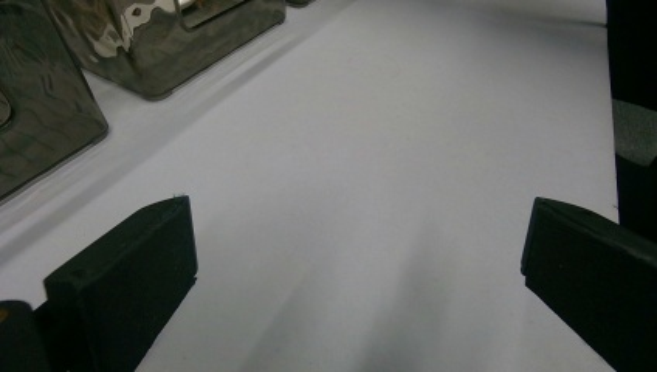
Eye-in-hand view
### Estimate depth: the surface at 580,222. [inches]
About 2.9 in.

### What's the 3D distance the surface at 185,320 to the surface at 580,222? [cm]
About 13.3 cm.

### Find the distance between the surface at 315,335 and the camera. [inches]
About 5.2 in.

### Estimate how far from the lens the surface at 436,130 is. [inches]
About 8.5 in.

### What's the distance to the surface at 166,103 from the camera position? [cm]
About 21.1 cm.

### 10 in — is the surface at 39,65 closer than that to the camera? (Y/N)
Y.

